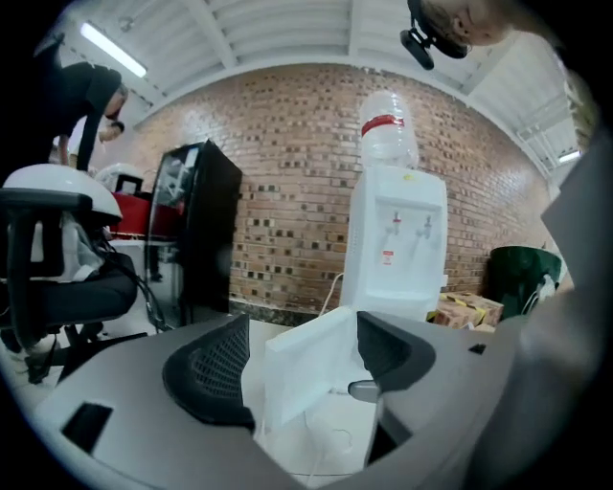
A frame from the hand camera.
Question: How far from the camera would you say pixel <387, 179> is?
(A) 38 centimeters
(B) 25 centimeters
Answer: A

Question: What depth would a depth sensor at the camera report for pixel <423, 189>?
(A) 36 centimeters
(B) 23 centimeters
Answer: A

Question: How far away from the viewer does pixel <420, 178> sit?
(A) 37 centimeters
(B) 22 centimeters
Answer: A

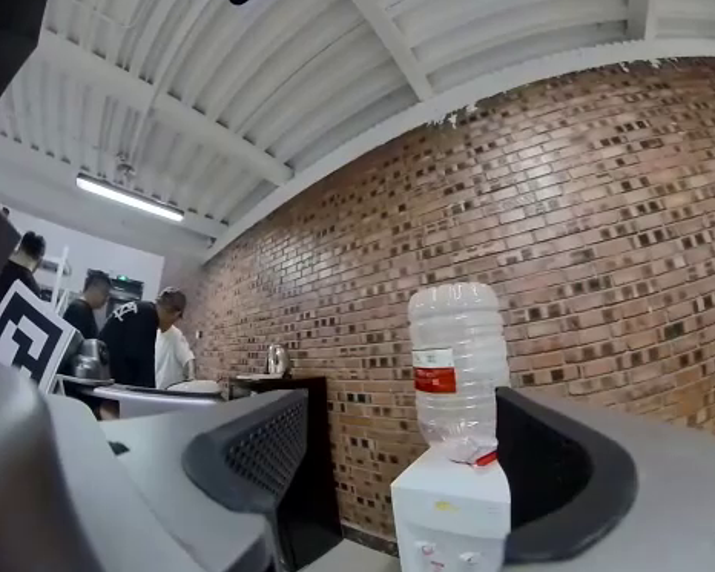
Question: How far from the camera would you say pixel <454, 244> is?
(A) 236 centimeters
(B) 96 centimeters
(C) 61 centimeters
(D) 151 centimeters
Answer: B

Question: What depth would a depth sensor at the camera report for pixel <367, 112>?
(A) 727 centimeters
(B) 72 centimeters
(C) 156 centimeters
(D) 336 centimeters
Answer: C

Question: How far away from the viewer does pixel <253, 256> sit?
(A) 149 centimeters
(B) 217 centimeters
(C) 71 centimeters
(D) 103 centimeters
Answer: B

